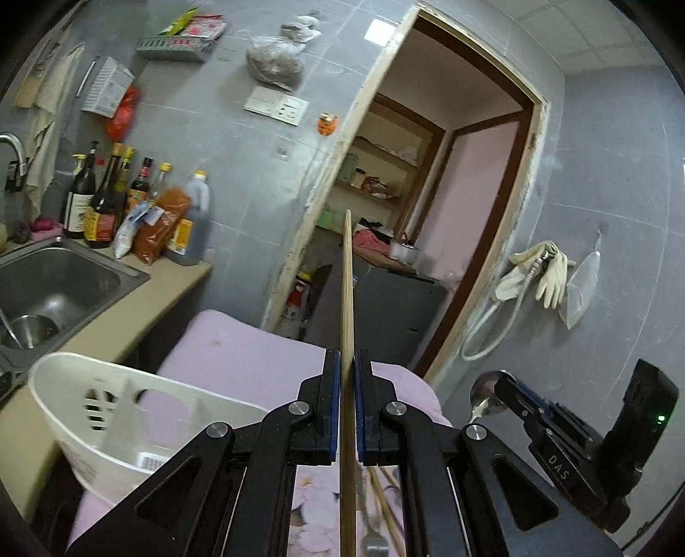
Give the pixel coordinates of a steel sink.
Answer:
(52, 286)

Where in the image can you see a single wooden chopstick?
(348, 278)

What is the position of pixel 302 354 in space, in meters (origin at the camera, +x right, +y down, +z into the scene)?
(-0.076, 0.121, 0.472)

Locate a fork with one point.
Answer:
(377, 544)

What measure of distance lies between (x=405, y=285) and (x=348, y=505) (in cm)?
122.7

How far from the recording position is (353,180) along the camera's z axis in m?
1.941

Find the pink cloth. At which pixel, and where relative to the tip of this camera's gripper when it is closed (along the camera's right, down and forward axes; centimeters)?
(239, 342), offset (-17.7, 5.7, 28.5)

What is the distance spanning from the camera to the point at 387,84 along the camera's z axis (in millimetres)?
1622

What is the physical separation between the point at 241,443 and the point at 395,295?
48.80 inches

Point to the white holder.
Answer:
(128,411)

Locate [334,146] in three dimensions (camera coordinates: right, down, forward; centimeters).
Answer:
(-2.8, -41.0, 67.8)

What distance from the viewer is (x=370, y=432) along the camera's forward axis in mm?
73

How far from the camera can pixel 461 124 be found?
1.663m

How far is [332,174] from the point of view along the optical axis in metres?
0.710

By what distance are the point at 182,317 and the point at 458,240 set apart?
1.425 meters

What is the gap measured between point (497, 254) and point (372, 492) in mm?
949

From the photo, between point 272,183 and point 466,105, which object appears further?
point 466,105

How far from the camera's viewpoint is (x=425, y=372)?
1.080 metres

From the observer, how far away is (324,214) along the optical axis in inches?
73.67

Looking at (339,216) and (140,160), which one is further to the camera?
(339,216)

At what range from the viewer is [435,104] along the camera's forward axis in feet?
5.666

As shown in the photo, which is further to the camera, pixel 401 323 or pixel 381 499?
pixel 401 323
